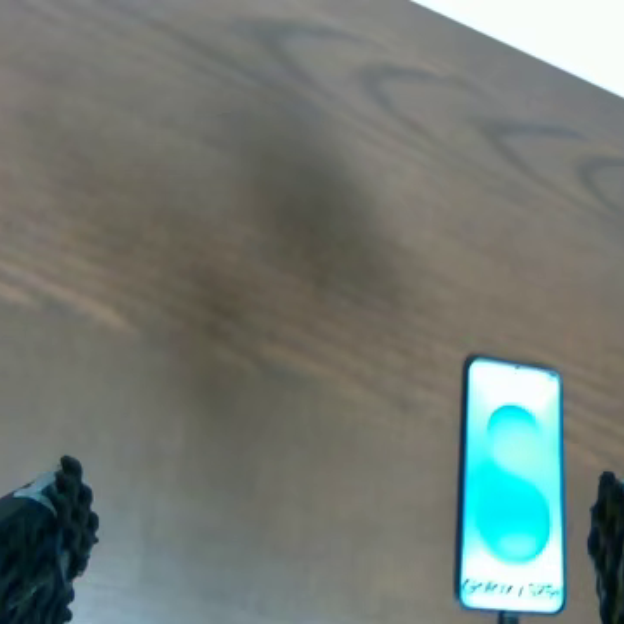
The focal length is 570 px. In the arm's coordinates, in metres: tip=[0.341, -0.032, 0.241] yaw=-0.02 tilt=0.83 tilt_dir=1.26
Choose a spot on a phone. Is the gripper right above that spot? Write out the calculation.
Phone: pixel (512, 456)
Spot straight below the gripper: (208, 505)
Gap right in the picture ≈ 0.195 m
Gap up in the picture ≈ 0.033 m
Picture right, in the arm's axes = (cos(yaw), sin(yaw)) = (cos(-0.02), sin(-0.02)) = (1.000, -0.020)
Picture up, in the arm's axes = (-sin(yaw), cos(yaw)) = (0.020, 1.000)
Move = gap right × picture right + gap up × picture up = 0.195 × (1.000, -0.020) + 0.033 × (0.020, 1.000) = (0.196, 0.029) m
New position = tip + move = (0.341, -0.032) + (0.196, 0.029) = (0.537, -0.003) m
Distance to move = √(0.196² + 0.029²) = 0.198 m
Lined up (within 0.02 m)? 0.198 ≥ 0.02, so no
